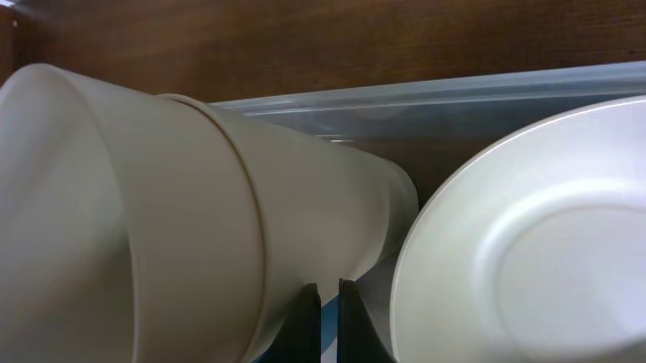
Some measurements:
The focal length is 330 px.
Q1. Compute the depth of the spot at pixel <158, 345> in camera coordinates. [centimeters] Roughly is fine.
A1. 7 cm

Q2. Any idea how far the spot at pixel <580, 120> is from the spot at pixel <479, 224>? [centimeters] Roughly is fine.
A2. 6 cm

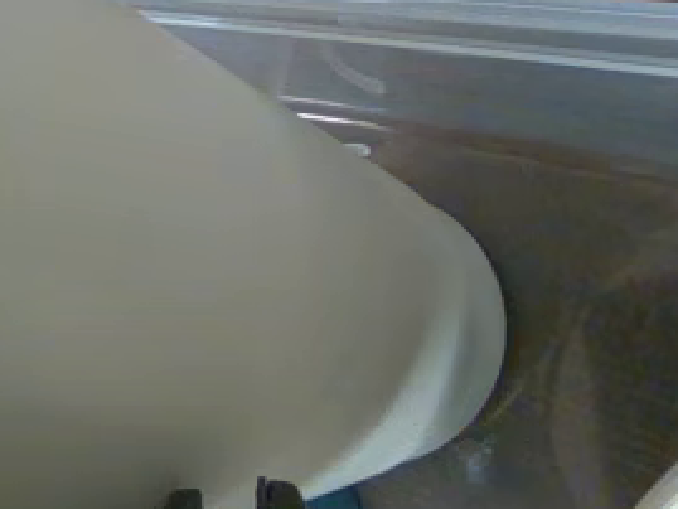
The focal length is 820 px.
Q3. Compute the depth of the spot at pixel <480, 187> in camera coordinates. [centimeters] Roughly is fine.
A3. 21 cm

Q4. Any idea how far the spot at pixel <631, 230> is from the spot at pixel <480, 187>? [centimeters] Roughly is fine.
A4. 4 cm

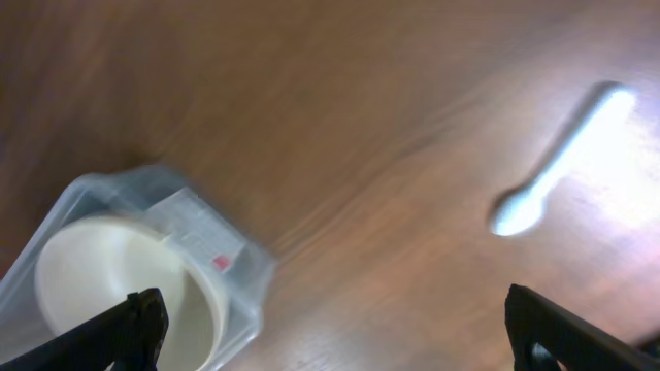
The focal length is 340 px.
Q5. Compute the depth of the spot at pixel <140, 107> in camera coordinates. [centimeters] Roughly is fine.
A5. 33 cm

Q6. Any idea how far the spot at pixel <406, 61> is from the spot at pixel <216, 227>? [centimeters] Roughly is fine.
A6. 23 cm

